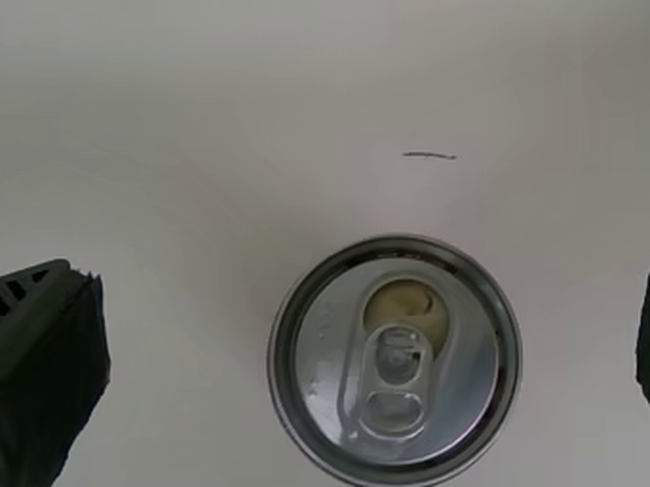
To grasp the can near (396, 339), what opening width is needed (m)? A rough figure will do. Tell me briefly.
roughly 0.10 m

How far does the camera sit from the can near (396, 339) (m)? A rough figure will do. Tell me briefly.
I'd estimate 0.31 m.

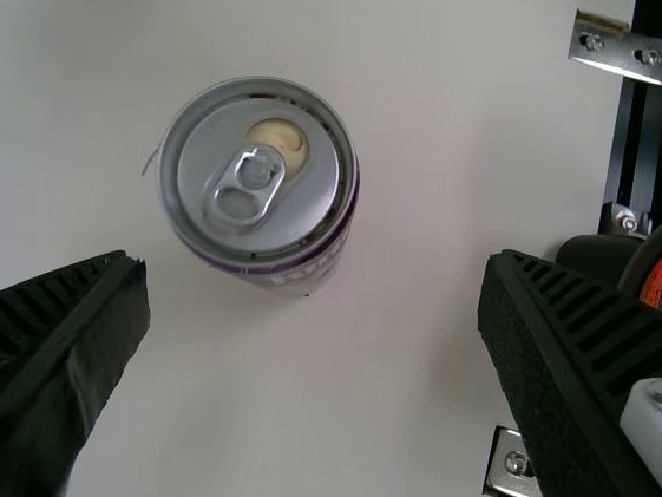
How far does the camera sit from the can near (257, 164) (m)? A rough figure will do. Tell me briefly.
I'd estimate 0.13 m.

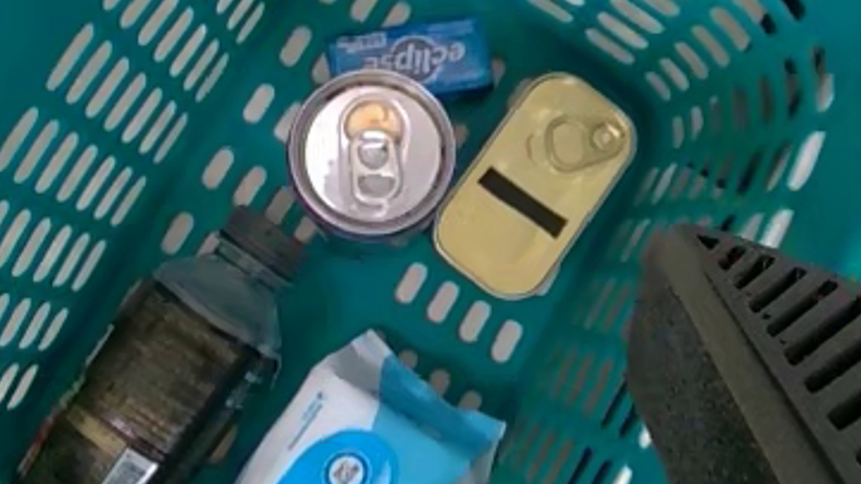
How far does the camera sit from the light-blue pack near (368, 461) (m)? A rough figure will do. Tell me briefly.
I'd estimate 0.38 m.

